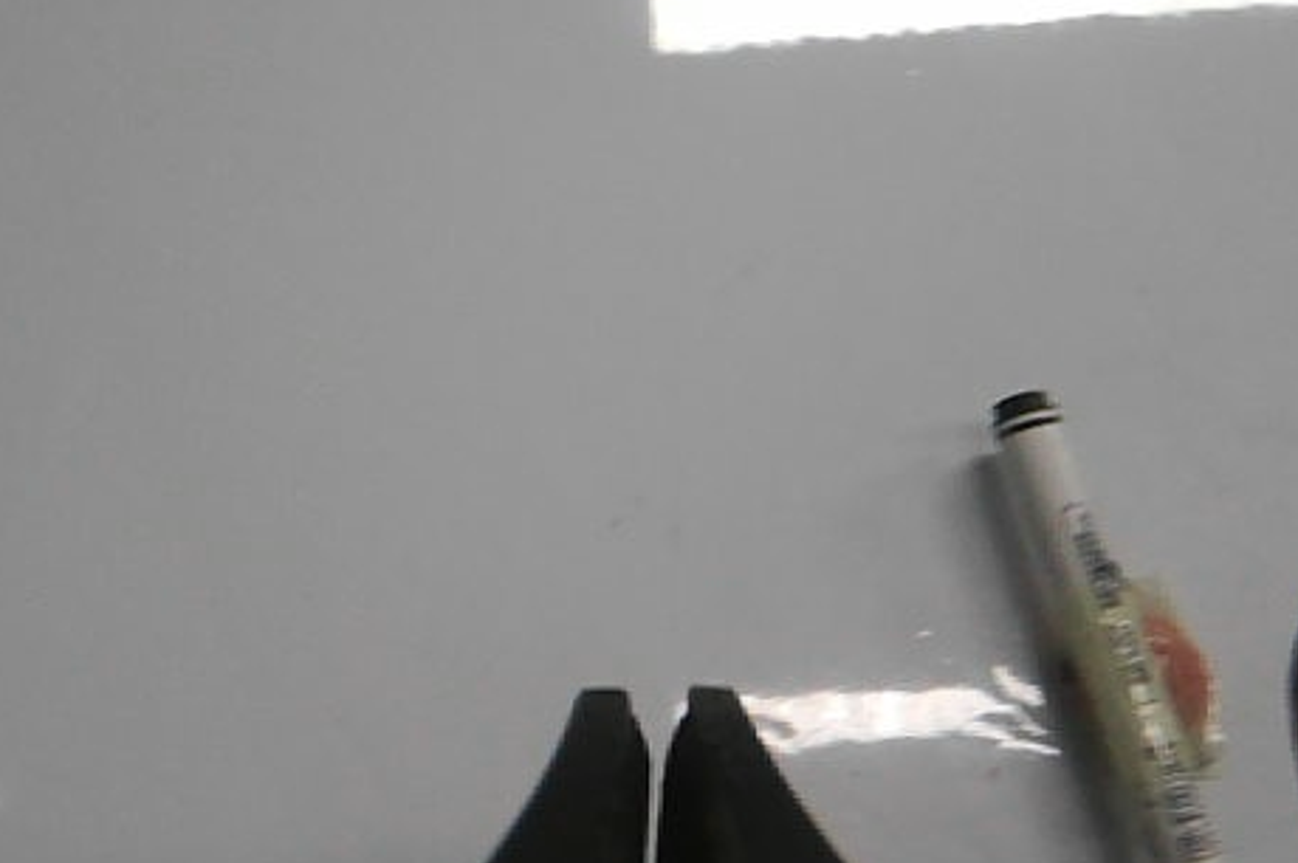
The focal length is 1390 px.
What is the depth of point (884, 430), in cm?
33.6
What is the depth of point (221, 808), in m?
0.311
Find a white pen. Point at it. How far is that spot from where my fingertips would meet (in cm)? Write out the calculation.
Where the fingertips would meet: at (654, 790), depth ≈ 11.6 cm
White pen: at (1093, 607), depth ≈ 30.7 cm
Forward = object depth − fingertip depth = 30.7 − 11.6 = 19.1 cm
Right of the fingertips ≈ 9.6 cm
Down from the fingertips ≈ 1.4 cm
Distance = √(forward² + right² + down²) = √(19.1² + 9.6² + 1.4²) = 21.4 cm
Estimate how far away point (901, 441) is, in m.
0.335
